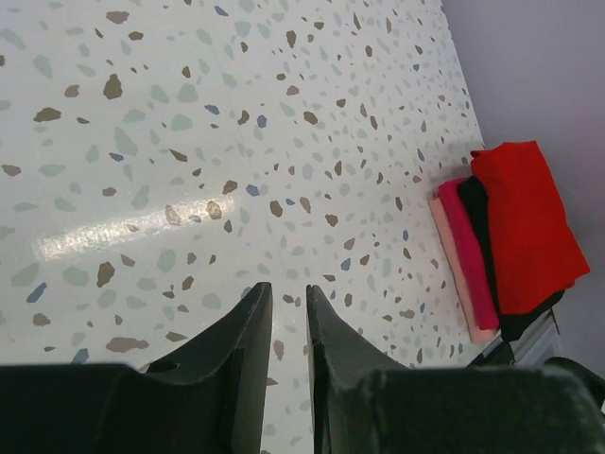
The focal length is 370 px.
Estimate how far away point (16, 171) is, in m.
0.272
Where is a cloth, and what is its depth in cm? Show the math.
Location: (467, 245)
Edges: (450, 182), (486, 328)
Span in pixels = √((486 - 450)² + (328 - 182)²) = 150 px
Physical span ≈ 21.9 cm
Depth = focal length · physical span / span in pixels = 370 · 21.9 / 150 = 54.0 cm
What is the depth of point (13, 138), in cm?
27.5
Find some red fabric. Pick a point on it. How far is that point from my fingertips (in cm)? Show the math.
Where the fingertips would meet: at (288, 291), depth ≈ 14.8 cm
Red fabric: at (539, 259), depth ≈ 51.6 cm
Ahead = object depth - fingertip depth = 51.6 - 14.8 = 36.8 cm
Right of the fingertips ≈ 33.5 cm
Down from the fingertips ≈ 1.7 cm
Straight-line distance = √(ahead² + right² + down²) = √(36.8² + 33.5² + 1.7²) = 49.8 cm
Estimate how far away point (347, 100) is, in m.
0.493
